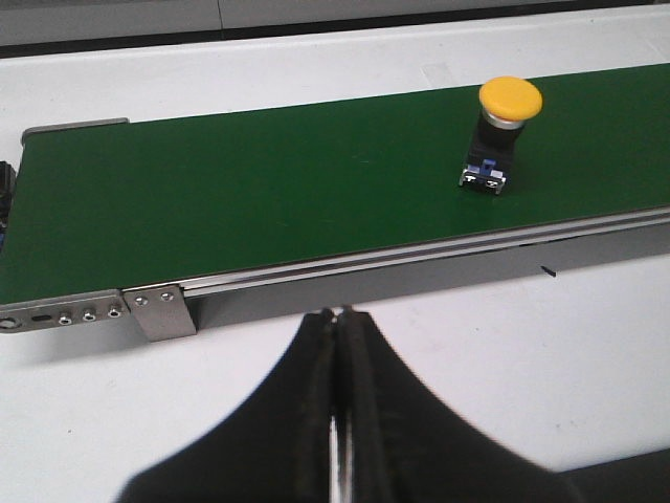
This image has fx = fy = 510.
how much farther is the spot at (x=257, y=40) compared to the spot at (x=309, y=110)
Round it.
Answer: Approx. 0.17 metres
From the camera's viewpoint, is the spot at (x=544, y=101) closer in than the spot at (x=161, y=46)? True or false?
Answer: True
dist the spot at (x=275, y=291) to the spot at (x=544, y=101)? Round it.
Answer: Approx. 0.27 metres
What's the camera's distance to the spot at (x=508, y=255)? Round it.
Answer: Approx. 0.42 metres
